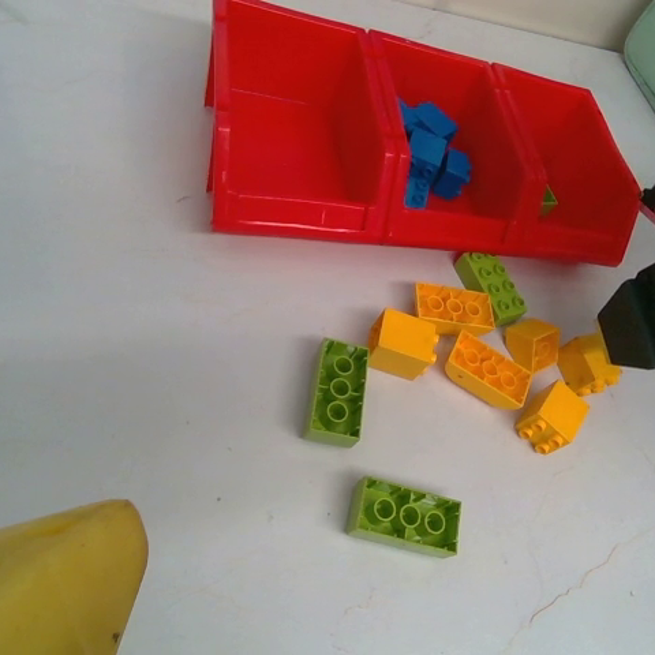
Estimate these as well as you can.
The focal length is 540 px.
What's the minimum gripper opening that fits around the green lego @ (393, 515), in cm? ~3.3 cm
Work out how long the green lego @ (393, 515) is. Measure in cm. ~6.6 cm
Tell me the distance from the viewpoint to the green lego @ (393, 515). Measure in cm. ~30.7 cm
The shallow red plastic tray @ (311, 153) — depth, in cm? ~45.0 cm
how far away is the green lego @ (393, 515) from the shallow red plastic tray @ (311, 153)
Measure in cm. ~29.9 cm
